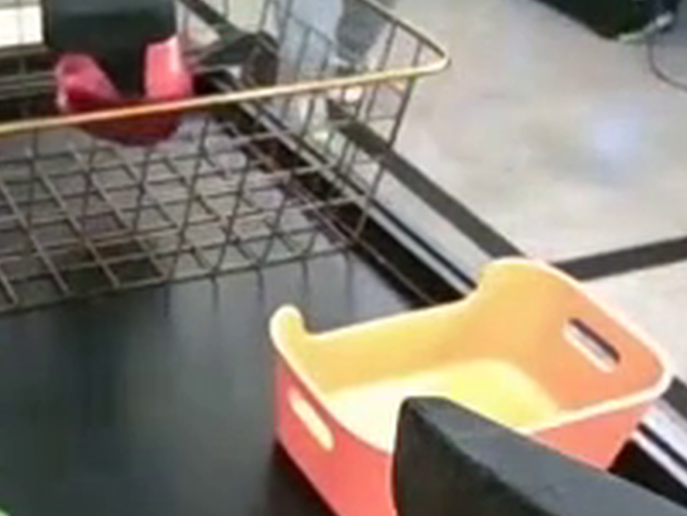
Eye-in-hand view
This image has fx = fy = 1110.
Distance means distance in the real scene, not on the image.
<question>How far does the spot at (678, 336) sit from the spot at (620, 203)?</question>
<answer>Approx. 1.4 feet.</answer>
<question>How far off is the spot at (531, 73) from the spot at (675, 275)?</question>
<answer>Approx. 2.9 feet.</answer>
<question>Tell me the distance between the camera and the spot at (678, 336).</question>
<answer>Approx. 7.1 feet.</answer>
<question>Find the distance between the spot at (657, 138) and the spot at (555, 210).</question>
<answer>Approx. 1.6 feet.</answer>
<question>Need to know the nearer one: the spot at (555, 210) or the spot at (531, 73).</question>
<answer>The spot at (555, 210).</answer>
<question>From the camera's viewpoint, is the spot at (675, 275) closer in than the spot at (603, 152)? Write 1 for yes and 0 for no.</question>
<answer>1</answer>
<question>At what distance from the camera does the spot at (657, 138) appear?</question>
<answer>Approx. 9.3 feet.</answer>
<question>Give the depth of the spot at (620, 203) relative to the camera.</question>
<answer>Approx. 8.3 feet.</answer>
